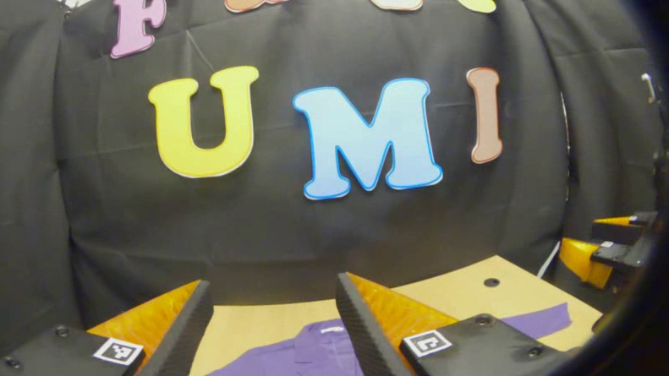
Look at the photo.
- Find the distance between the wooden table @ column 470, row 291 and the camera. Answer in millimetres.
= 738
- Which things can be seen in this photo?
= Gripper fingers, purple fabric, wooden table, black curtain, colourful letters
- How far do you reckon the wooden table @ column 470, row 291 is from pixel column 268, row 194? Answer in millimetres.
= 742
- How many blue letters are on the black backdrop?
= There is one blue letter.
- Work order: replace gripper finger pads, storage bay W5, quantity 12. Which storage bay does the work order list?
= The work order lists storage bay W5.
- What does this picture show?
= A gripper with black and orange fingers is held over a light wooden table with purple fabric on it, in front of a black curtain decorated with colourful letters.
